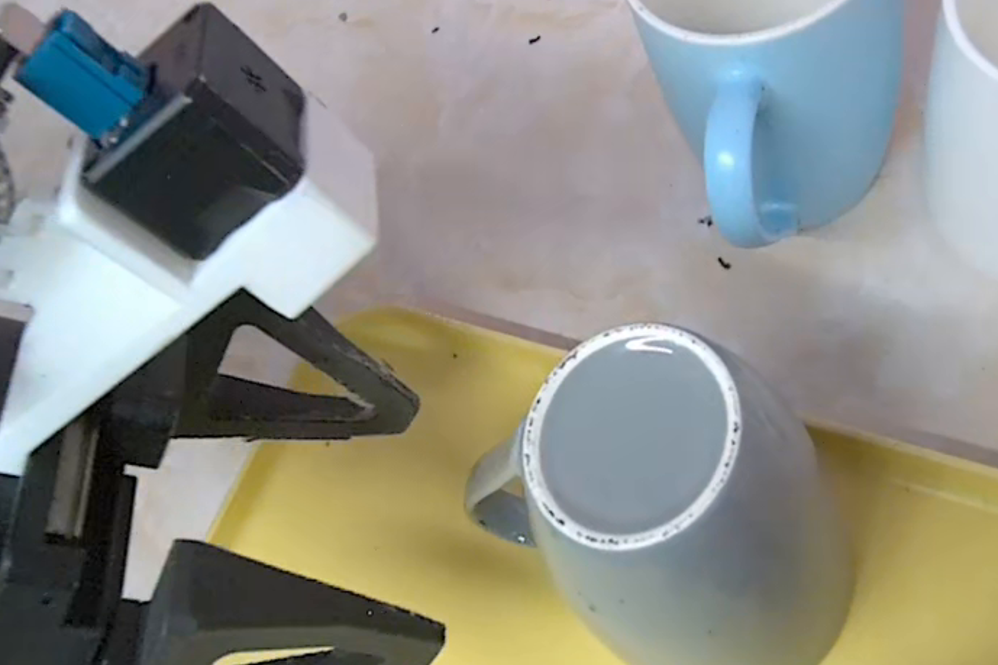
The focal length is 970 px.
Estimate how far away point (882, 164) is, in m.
0.342
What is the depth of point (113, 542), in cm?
22.9
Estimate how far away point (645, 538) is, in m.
0.212
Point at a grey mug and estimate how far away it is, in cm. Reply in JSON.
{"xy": [662, 484], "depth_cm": 21.8}
